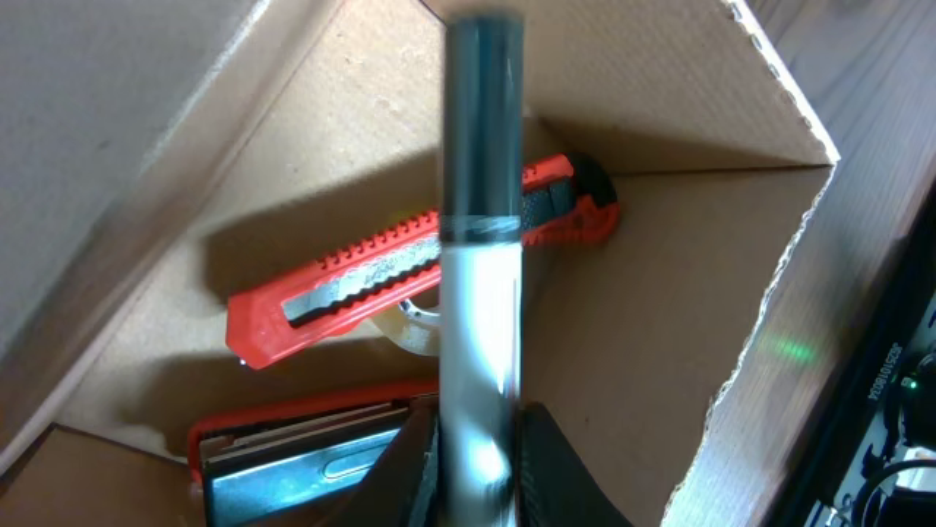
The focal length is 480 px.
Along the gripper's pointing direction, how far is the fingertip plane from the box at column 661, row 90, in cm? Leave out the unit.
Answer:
7.7
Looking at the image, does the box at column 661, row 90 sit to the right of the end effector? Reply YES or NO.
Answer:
YES
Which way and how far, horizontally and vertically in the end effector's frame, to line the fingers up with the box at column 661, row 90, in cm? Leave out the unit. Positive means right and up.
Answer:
[5.7, 5.7]
